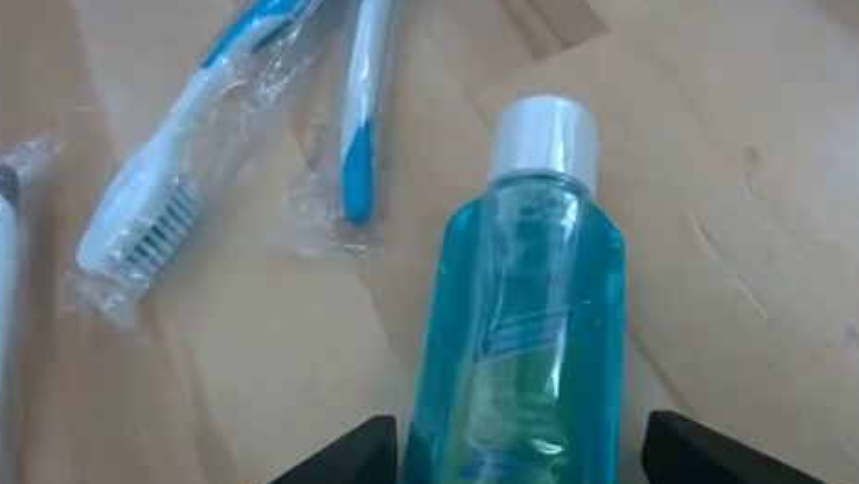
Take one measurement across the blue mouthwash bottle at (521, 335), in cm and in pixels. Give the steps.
Actual size ~ 3.6 cm
Edges: (427, 322), (624, 350)
Apparent size = sqrt((624 - 427)**2 + (350 - 322)**2) = 199 px
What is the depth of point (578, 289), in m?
0.105
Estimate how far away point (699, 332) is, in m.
0.121
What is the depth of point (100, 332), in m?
0.131
